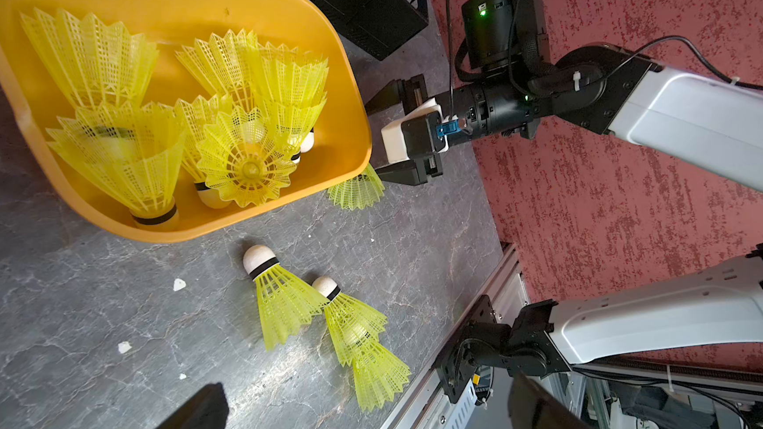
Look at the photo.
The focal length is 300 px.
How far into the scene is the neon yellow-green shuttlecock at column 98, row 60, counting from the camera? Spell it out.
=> seventeen centimetres
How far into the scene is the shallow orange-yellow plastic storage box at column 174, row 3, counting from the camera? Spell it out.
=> twenty-two centimetres
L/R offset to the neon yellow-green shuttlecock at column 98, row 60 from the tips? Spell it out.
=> left by sixteen centimetres
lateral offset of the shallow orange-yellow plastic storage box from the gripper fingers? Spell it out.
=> left by fourteen centimetres
